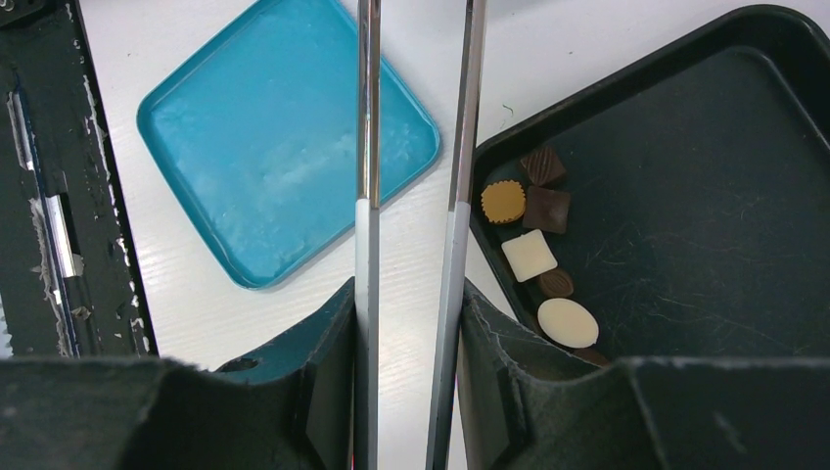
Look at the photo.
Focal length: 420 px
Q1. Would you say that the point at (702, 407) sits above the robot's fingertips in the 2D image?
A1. no

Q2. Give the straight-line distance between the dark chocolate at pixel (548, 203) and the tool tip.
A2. ~157 mm

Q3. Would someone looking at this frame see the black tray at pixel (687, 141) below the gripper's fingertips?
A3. no

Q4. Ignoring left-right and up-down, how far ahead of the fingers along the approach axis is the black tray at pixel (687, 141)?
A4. ~144 mm

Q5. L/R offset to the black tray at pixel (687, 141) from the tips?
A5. right 184 mm

